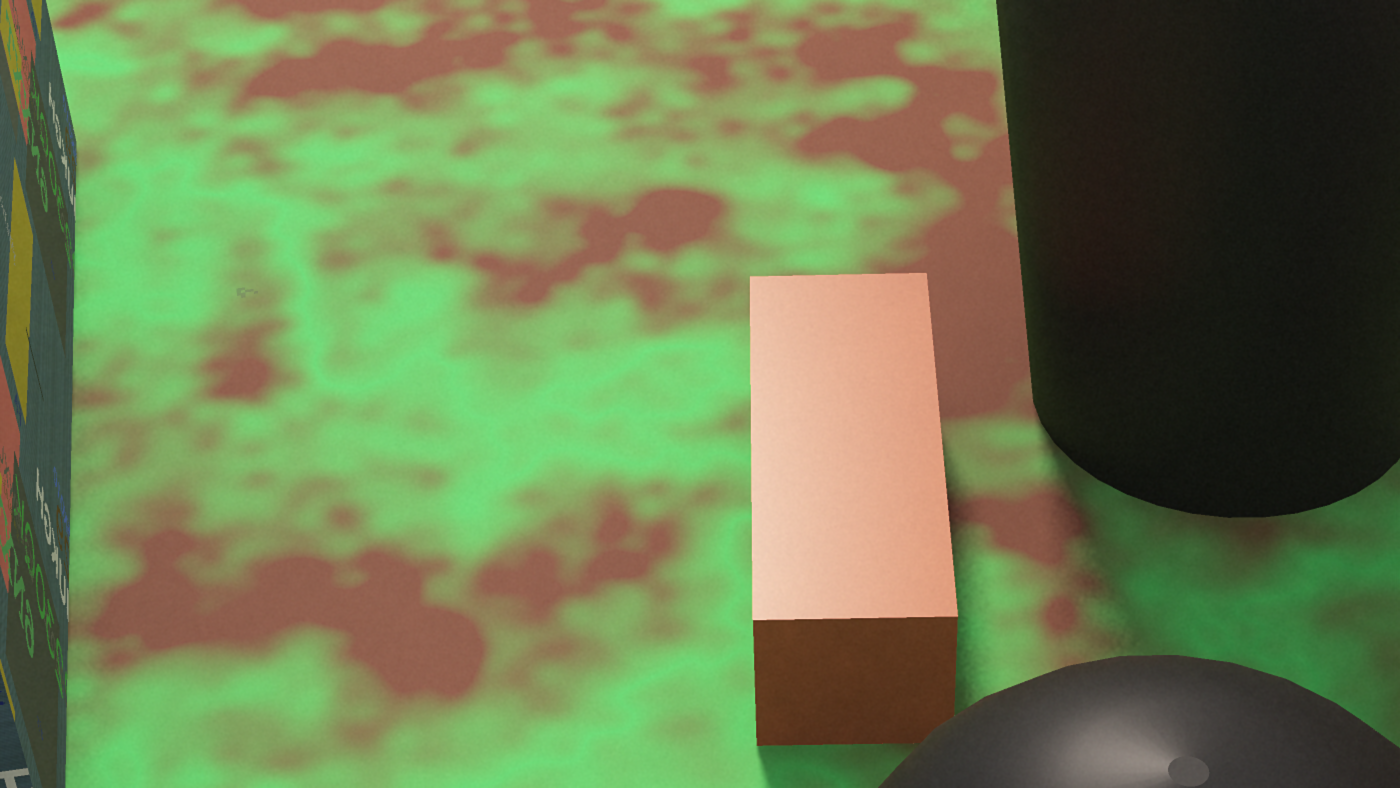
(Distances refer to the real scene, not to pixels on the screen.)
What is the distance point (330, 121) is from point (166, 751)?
13.5cm

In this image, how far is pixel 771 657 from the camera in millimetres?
316

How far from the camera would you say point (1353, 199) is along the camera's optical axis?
315 mm

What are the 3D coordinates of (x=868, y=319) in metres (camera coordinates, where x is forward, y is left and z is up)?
(0.355, -0.022, 0.010)

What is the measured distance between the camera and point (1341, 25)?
29.6cm

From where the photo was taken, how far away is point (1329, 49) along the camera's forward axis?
29.8cm

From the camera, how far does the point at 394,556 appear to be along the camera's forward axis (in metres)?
0.35

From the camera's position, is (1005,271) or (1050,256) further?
(1005,271)

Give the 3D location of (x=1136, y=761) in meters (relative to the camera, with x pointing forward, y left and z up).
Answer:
(0.233, -0.037, -0.031)

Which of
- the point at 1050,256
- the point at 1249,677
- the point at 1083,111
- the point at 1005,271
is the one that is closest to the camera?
the point at 1249,677

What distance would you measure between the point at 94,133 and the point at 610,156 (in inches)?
3.24

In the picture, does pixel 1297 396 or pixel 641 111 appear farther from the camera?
pixel 641 111

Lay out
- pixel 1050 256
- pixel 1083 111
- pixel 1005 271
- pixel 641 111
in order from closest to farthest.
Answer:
1. pixel 1083 111
2. pixel 1050 256
3. pixel 1005 271
4. pixel 641 111

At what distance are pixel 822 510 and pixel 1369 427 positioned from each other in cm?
7.4

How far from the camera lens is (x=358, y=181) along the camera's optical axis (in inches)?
16.49

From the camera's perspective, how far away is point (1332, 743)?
23.8 cm

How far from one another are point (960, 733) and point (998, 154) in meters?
0.19

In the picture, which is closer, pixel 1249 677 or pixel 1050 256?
pixel 1249 677

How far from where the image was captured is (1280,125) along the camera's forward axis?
306 millimetres

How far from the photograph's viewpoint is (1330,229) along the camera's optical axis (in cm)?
31.8

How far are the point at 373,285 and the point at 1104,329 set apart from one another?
114mm

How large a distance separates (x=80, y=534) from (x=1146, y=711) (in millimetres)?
170

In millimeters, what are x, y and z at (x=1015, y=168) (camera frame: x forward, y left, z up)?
(345, -40, 28)
